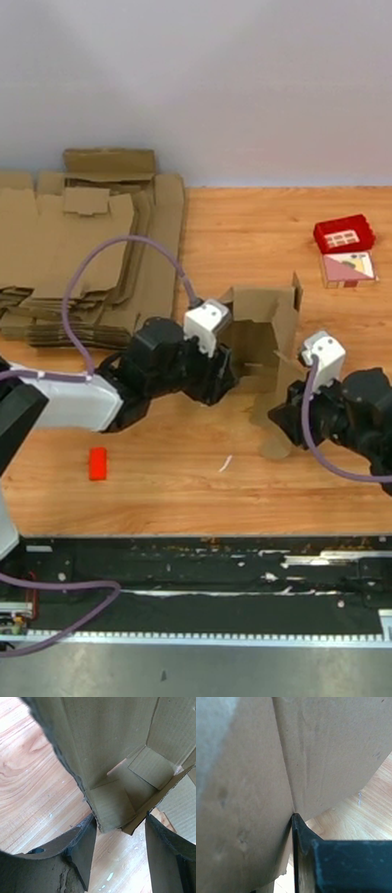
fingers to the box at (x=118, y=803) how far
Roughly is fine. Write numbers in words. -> Three centimetres
